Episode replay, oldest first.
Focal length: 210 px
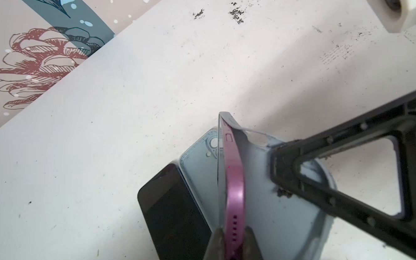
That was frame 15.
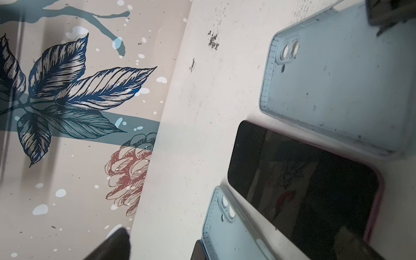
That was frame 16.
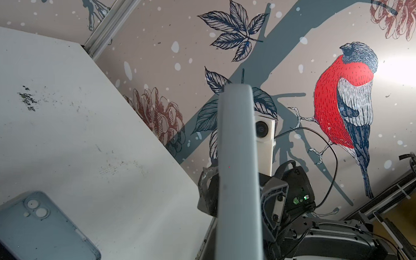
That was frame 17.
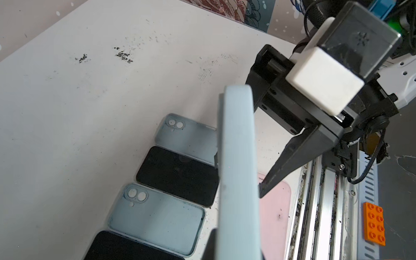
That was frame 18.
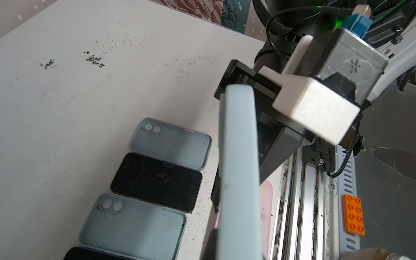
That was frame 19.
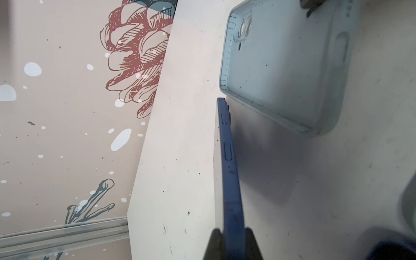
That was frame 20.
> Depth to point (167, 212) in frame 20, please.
approximately 35.4 cm
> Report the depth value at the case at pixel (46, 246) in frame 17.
approximately 34.6 cm
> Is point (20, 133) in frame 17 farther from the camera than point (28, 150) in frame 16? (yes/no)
no
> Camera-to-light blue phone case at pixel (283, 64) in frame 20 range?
approximately 14.8 cm
